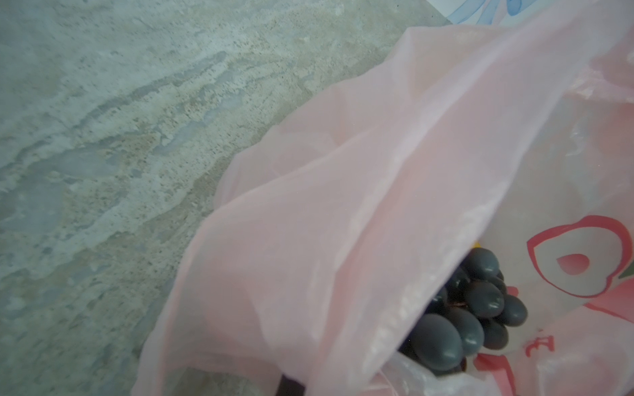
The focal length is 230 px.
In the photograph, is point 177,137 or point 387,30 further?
point 387,30

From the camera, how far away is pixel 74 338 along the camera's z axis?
8.7cm

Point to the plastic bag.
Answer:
[344, 172]

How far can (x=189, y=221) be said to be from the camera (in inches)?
4.61

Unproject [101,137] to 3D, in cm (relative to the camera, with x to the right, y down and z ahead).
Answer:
(-10.5, -2.7, 10.9)

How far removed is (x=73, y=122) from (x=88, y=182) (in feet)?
0.095

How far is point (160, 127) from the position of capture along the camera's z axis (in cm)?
12.3

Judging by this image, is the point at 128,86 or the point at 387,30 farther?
the point at 387,30

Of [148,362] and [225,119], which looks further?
[225,119]

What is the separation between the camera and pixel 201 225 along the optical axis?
0.385 ft

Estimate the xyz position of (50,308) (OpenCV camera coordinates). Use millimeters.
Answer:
(-105, 41, 86)

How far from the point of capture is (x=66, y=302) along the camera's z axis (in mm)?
88

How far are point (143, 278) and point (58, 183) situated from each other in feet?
0.174

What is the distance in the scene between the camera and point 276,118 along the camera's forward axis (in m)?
0.161

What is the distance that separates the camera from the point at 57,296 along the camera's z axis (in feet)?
0.287

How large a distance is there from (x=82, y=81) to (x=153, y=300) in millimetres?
107

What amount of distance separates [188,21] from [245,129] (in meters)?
0.076

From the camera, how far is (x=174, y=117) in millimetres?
128
